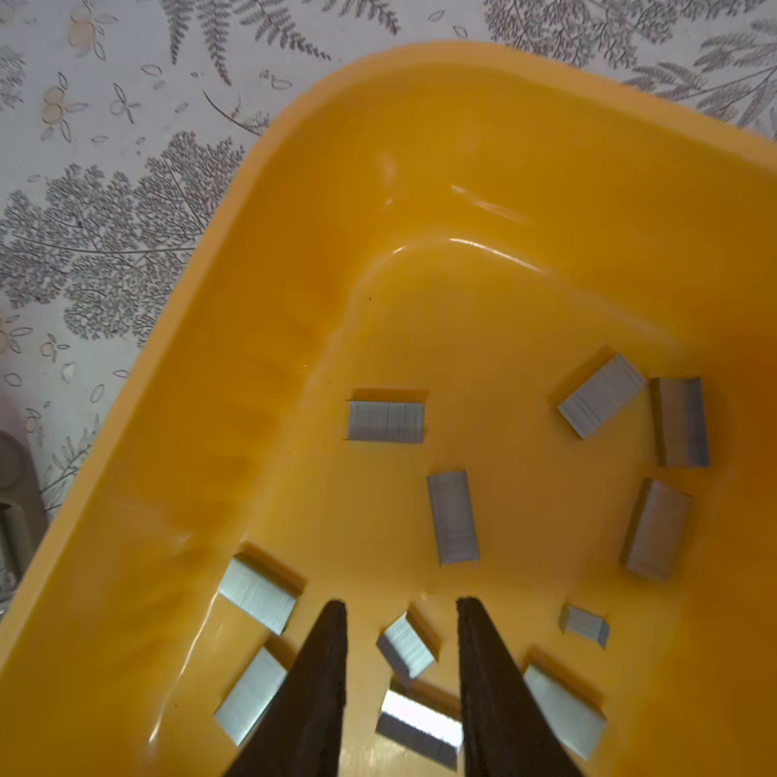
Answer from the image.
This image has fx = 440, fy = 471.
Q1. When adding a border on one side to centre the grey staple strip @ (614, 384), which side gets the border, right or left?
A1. right

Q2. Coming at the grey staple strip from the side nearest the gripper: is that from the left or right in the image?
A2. left

